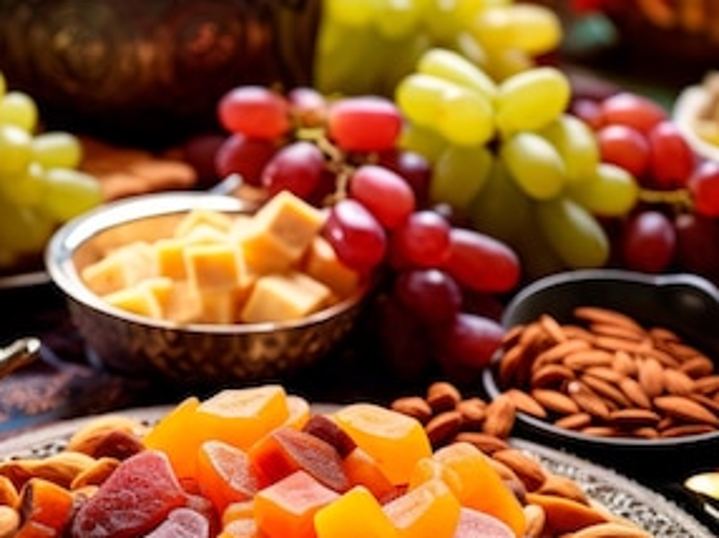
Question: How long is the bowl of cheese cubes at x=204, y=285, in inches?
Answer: 5.1 in

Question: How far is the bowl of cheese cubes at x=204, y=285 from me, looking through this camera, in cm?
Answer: 123.6 cm

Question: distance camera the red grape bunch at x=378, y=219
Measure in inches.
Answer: 50.0 in

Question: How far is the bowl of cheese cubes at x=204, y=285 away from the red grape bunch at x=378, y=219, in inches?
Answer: 3.3 in

